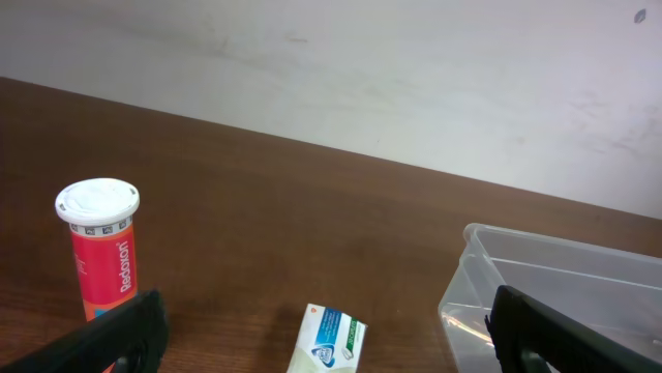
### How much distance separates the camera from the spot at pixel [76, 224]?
Around 15.1 cm

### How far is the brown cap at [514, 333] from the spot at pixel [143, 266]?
I can't spot any brown cap.

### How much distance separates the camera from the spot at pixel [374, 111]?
Around 60.6 cm

